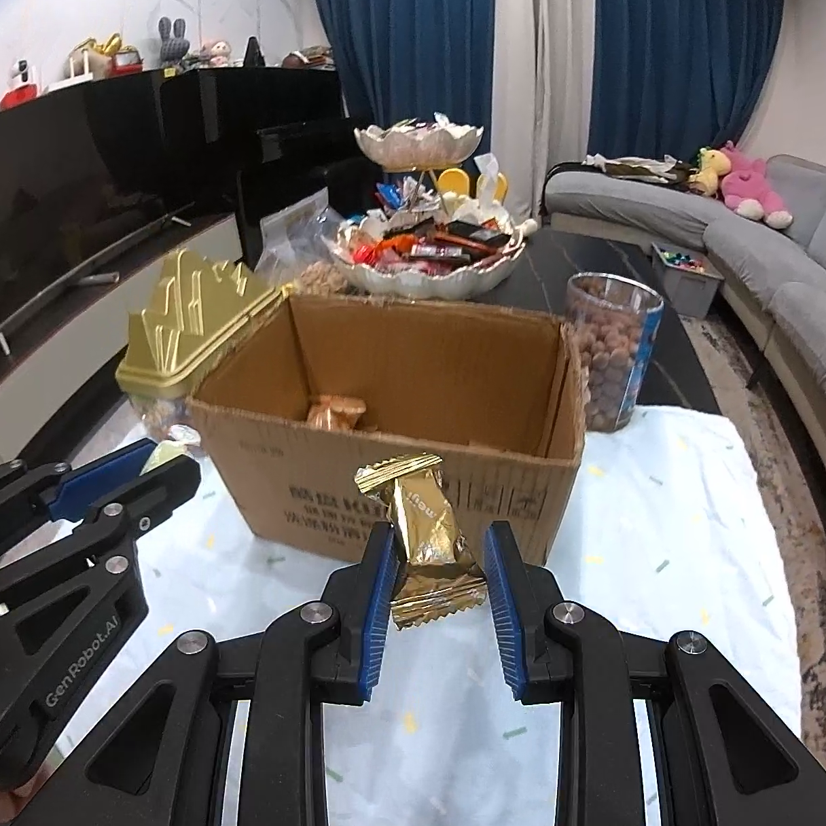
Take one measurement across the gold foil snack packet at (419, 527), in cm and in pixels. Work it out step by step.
Physical size: about 5.1 cm
Opposite edges: (400, 457), (443, 615)
Size in the image = sqrt((443 - 400)^2 + (615 - 457)^2) = 164 px
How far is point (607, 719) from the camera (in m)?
0.05
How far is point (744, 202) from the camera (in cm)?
147.1
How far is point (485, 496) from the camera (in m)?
0.21
